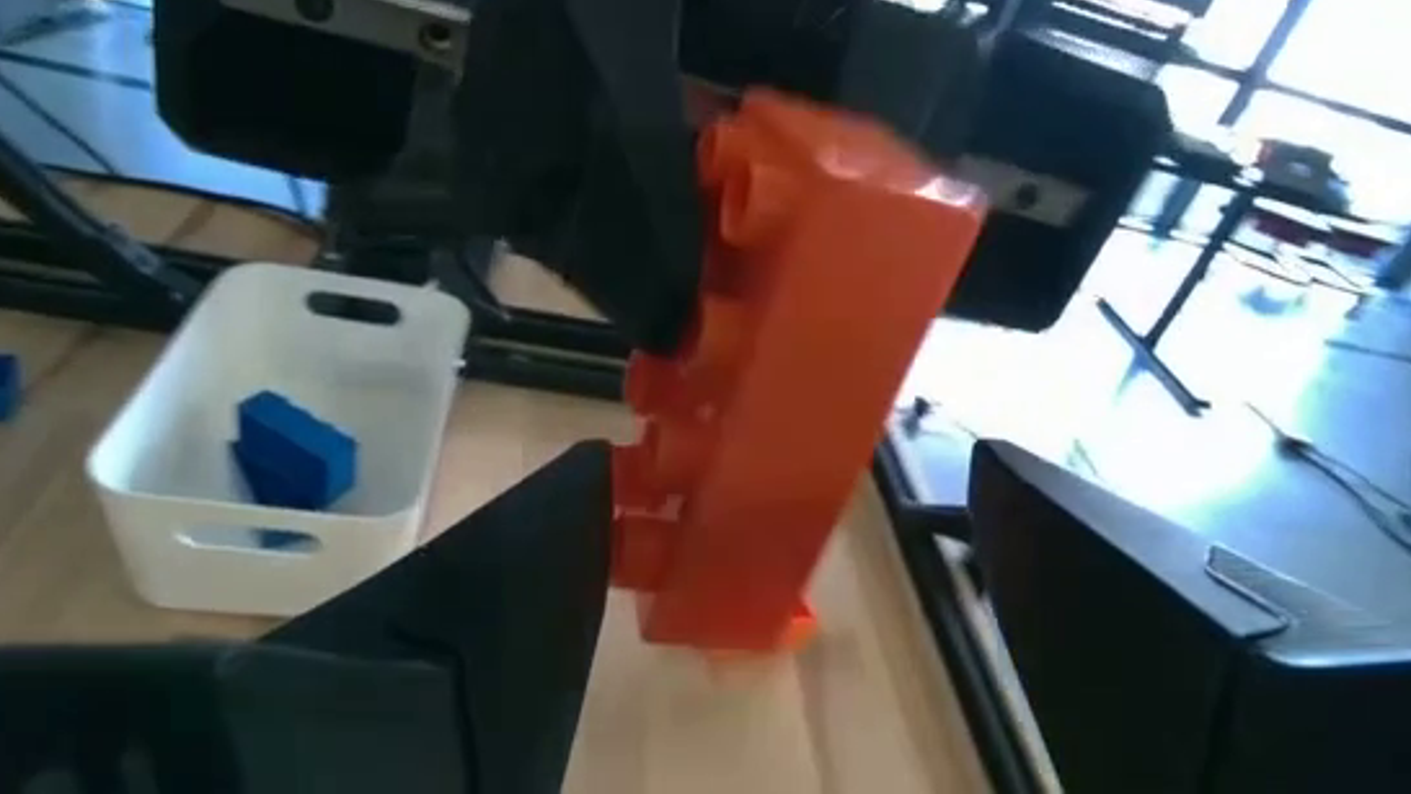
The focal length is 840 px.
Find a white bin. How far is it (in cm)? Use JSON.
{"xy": [365, 371], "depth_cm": 54.6}
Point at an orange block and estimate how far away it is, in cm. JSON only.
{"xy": [830, 353], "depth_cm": 10.1}
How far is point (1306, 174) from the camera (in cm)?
262.4
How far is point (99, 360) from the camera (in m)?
0.51
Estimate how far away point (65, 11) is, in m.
2.80
